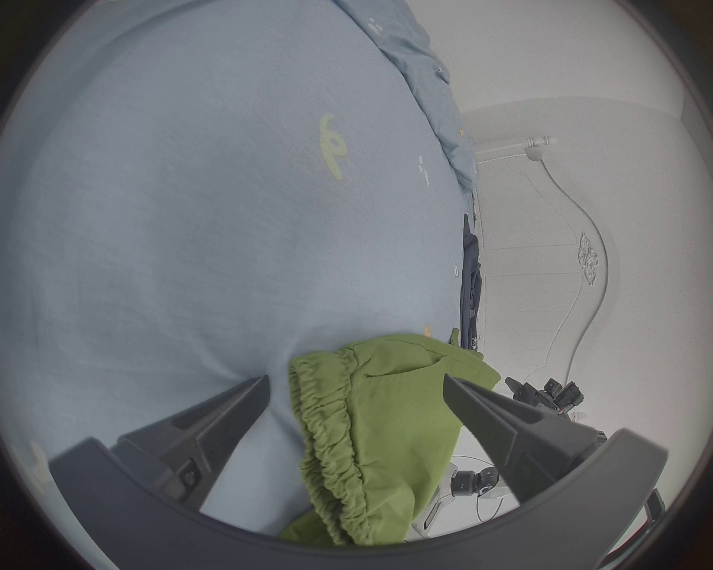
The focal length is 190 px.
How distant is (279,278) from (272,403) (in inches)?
2.26

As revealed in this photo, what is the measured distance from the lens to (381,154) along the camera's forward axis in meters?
0.157

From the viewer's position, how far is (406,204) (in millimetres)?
193

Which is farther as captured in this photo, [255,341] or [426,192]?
[426,192]

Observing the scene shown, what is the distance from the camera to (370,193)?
5.49 inches

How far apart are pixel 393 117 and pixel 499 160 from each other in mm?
1095

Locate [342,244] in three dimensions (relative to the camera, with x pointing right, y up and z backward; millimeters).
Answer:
(-8, 24, -114)

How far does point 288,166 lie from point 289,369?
0.325 feet

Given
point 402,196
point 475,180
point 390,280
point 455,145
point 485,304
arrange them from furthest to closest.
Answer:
point 485,304, point 475,180, point 455,145, point 402,196, point 390,280

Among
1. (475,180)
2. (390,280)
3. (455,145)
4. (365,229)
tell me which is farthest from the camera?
(475,180)

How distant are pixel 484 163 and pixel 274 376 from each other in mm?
1324

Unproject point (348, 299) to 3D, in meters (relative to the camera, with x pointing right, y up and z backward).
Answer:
(-0.004, -0.009, -0.118)

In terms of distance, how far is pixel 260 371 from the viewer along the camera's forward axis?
72mm

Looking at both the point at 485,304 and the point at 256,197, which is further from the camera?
the point at 485,304

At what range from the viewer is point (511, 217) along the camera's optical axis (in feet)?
2.482

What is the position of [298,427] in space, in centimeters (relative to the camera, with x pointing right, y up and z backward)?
(-3.0, -7.4, -8.4)

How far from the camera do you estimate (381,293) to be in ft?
0.482

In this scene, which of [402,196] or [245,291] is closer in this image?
[245,291]

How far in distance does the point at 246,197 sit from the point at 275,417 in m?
0.098

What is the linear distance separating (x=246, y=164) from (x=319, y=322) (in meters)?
0.083

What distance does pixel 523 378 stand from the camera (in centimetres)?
62.4

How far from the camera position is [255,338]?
72 millimetres

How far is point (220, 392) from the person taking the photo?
0.188 ft
